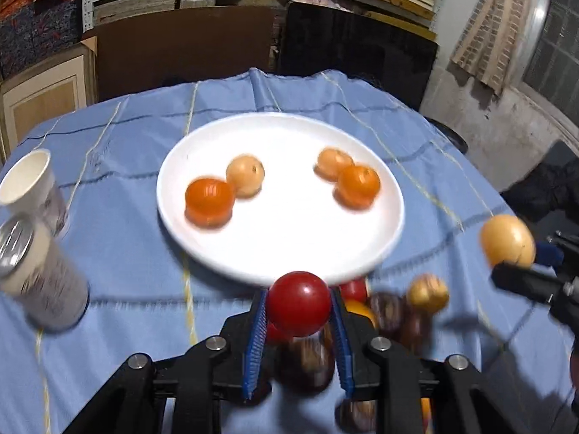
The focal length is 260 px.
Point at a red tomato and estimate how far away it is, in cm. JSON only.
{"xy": [299, 298], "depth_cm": 10.1}
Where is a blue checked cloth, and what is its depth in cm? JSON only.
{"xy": [154, 302], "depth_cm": 18.4}
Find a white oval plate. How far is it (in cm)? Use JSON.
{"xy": [295, 226], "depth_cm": 25.3}
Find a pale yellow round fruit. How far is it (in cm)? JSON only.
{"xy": [506, 239], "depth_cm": 11.5}
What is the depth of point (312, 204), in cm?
27.6
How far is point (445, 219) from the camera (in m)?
0.296
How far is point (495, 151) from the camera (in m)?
1.122
